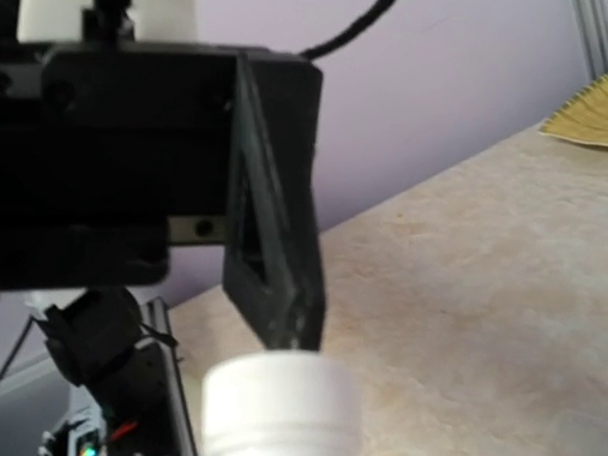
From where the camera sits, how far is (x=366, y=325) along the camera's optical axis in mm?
583

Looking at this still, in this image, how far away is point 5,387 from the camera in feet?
2.379

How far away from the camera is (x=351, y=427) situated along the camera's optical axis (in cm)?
8.8

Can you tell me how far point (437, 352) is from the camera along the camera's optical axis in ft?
1.684

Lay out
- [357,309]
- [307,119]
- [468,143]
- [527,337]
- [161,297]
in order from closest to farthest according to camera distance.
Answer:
[307,119] < [527,337] < [357,309] < [161,297] < [468,143]

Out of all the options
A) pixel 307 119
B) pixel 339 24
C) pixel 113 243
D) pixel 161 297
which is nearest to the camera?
pixel 307 119

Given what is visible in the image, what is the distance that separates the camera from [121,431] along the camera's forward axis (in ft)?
1.796

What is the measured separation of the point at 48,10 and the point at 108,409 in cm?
46.9

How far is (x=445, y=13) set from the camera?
789 millimetres

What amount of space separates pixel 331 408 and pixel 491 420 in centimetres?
38.3

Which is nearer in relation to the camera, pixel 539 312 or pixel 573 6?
pixel 539 312

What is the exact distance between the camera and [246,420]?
84 mm

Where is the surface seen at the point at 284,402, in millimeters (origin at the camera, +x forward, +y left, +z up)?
(85, 3, -25)

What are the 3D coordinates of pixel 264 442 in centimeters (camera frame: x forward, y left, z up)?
(8.1, 0.5, -2.9)

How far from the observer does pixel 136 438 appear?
21.13 inches

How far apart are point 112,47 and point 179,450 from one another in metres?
0.443

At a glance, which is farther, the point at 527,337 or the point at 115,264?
the point at 527,337

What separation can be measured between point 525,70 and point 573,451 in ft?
2.074

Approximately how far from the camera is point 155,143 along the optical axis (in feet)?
0.522

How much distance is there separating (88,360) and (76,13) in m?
0.386

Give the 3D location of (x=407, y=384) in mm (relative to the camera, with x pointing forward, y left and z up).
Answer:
(493, -85, -128)
